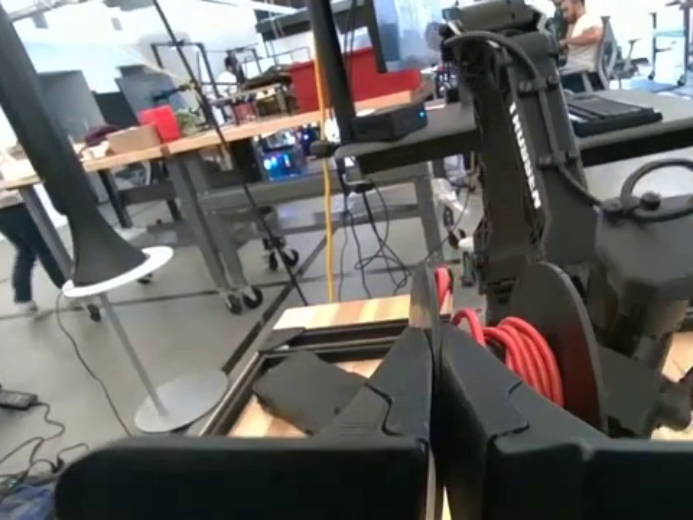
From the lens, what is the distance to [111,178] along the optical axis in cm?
339.6

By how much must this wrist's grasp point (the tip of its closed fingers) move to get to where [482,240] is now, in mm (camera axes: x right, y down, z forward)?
(147, -44, 452)

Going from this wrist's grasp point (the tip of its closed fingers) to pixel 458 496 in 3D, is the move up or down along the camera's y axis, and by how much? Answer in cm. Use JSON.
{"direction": "down", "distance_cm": 1.9}

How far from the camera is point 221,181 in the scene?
2595mm

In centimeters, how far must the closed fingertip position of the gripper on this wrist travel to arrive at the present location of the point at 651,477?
7.6

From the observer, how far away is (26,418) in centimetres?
227.3

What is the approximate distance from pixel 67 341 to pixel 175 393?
4.380ft

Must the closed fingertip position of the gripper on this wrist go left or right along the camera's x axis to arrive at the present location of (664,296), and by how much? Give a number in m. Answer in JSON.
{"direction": "right", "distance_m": 0.150}

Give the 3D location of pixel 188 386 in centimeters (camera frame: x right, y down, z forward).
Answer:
(-68.7, 55.5, 211.1)

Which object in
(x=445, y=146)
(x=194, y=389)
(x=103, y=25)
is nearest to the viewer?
(x=445, y=146)

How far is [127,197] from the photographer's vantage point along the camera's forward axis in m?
3.408

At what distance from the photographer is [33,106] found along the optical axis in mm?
1545

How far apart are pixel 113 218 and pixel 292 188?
1823mm

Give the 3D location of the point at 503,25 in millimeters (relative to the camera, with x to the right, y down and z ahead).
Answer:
(141, -211, 408)

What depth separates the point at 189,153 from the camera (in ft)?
7.994

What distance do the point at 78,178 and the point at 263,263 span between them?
1668 mm

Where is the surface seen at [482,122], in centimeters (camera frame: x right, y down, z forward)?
(14.2, -14.3, 47.4)

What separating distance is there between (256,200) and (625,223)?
88.80 inches

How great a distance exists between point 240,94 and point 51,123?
938 millimetres

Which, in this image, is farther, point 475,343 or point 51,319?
point 51,319

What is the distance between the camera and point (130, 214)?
3594 mm

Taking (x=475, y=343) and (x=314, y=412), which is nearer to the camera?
(x=475, y=343)

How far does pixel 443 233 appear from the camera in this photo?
2.280 metres

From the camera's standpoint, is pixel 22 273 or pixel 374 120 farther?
pixel 22 273

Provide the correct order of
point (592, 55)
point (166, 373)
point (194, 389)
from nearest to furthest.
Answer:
point (194, 389) < point (166, 373) < point (592, 55)

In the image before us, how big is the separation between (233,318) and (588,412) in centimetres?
268.0

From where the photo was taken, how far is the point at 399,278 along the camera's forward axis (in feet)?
7.728
